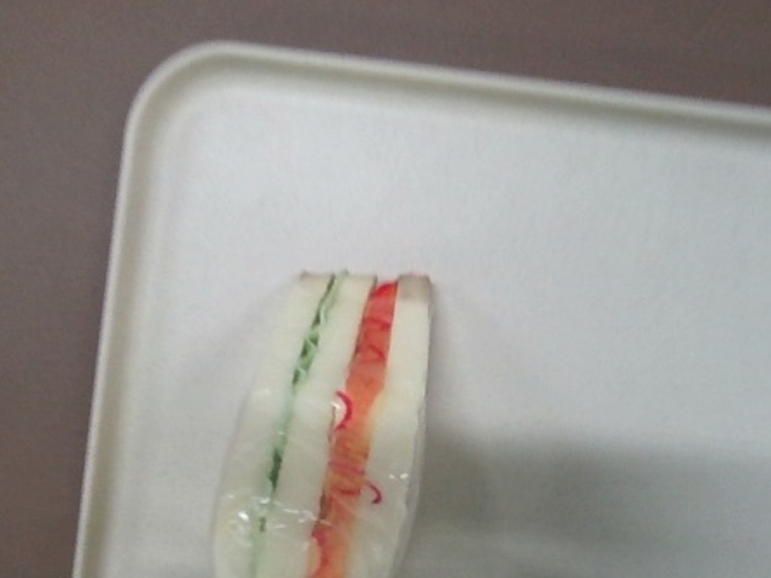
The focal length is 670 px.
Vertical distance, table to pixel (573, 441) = 0.0 centimeters.
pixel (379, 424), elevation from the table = 5.9 centimeters.
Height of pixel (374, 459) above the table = 6.4 centimeters.
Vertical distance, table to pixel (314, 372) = 5.2 centimeters.
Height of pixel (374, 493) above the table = 6.8 centimeters.
